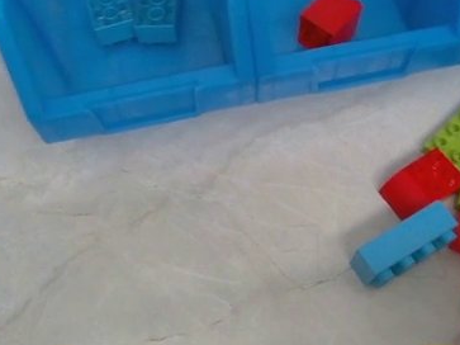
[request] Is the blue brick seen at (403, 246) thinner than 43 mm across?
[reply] Yes.
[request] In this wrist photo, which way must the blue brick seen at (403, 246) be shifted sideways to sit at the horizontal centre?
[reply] Left.
